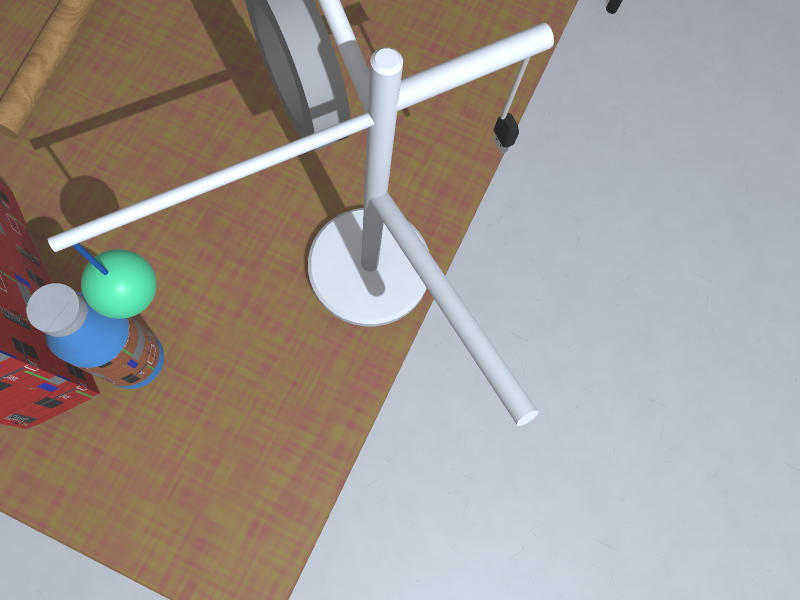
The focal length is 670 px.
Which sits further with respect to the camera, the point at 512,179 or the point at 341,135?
the point at 512,179

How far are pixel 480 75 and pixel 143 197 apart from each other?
0.359 metres

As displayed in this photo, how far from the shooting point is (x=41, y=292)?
15.77 inches

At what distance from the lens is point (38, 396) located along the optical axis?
1.550 ft

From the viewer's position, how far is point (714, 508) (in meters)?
1.342

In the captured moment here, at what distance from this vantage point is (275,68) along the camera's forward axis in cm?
46.1

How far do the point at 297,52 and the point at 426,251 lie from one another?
0.438ft

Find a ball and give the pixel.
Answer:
[119, 284]

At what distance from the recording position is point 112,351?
0.445 metres

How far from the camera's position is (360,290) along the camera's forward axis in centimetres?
56.2

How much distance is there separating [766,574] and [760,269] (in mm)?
638

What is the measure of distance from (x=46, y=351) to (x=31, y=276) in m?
0.083

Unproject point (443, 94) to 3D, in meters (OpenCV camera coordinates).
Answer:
(0.041, -0.195, 0.637)

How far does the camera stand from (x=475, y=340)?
363 mm

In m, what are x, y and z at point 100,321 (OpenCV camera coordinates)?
(-0.190, 0.014, 0.427)

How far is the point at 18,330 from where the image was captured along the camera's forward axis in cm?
42.8

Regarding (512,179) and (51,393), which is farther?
(512,179)

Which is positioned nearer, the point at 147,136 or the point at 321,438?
the point at 321,438
